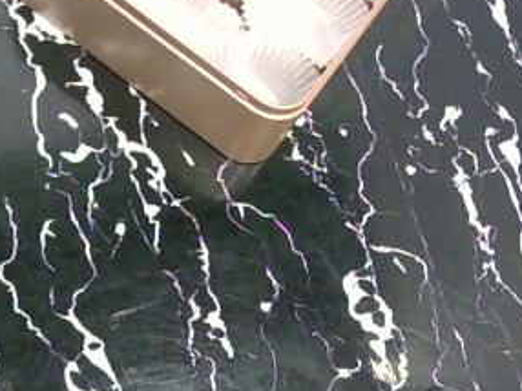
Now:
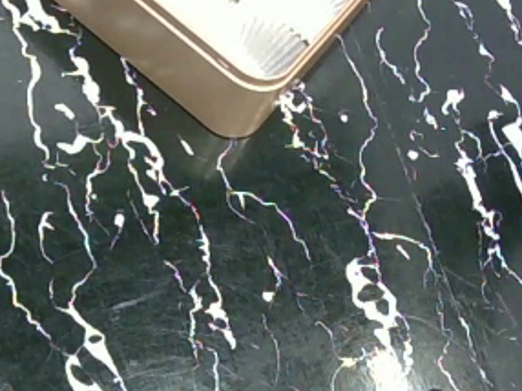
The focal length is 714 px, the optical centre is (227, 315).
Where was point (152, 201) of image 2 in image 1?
[153, 211]
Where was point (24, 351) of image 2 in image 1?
[24, 357]
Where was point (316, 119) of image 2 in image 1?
[316, 133]
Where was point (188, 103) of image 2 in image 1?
[194, 122]
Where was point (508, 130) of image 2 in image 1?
[504, 147]
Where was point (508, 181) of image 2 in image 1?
[503, 197]
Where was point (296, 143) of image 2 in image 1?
[296, 156]
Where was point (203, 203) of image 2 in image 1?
[203, 214]
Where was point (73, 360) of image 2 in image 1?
[72, 367]
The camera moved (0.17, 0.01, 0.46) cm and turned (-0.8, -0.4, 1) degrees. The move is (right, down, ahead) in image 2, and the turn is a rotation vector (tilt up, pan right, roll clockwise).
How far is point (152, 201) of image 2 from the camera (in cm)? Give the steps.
Match in image 1: (153, 211)
Lens distortion: small
Corrected for the turn = (153, 211) rotated by (0.8, 0.4, -1) degrees = (156, 202)
Parallax in x = 156 - 152 = 4 px, too small to triangulate
Estimated depth ≈ 38.7 cm
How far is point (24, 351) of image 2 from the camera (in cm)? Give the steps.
Match in image 1: (24, 357)
Lens distortion: small
Corrected for the turn = (24, 357) rotated by (0.8, 0.4, -1) degrees = (30, 350)
Parallax in x = 30 - 24 = 6 px, too small to triangulate
Estimated depth ≈ 35.1 cm
